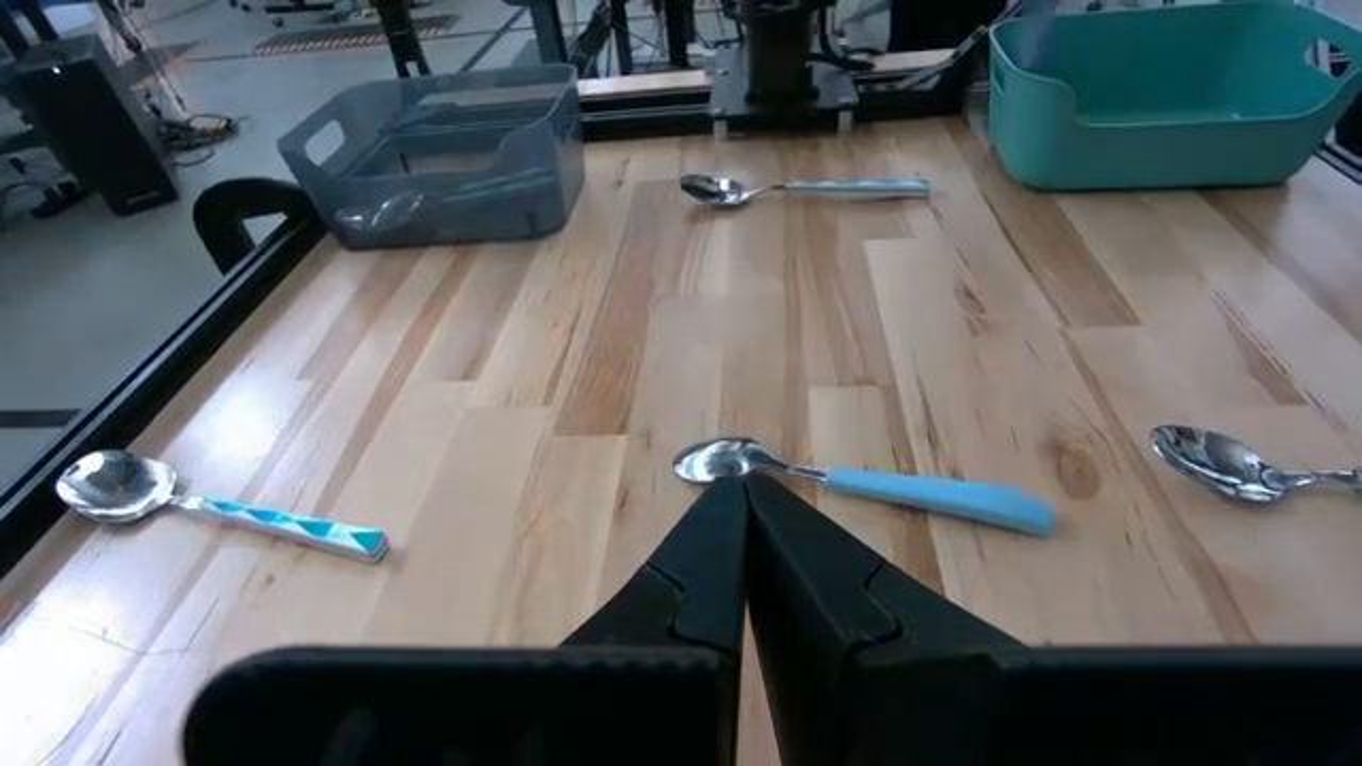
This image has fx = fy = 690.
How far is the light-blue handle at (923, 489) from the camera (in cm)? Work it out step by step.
Real span ≈ 8.3 cm
Edges: (840, 470), (1052, 518)
Apparent span = sqrt((1052 - 840)^2 + (518 - 470)^2) = 217 px
Depth = focal length * real span / apparent span = 690 * 8.3 / 217 = 26.4 cm
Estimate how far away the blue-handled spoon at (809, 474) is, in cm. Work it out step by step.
Real span ≈ 15.7 cm
Edges: (679, 454), (1051, 511)
Apparent span = sqrt((1051 - 679)^2 + (511 - 454)^2) = 376 px
Depth = focal length * real span / apparent span = 690 * 15.7 / 376 = 28.8 cm
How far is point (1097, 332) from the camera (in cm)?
35.7
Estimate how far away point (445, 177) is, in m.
0.48
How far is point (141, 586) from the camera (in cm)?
29.8
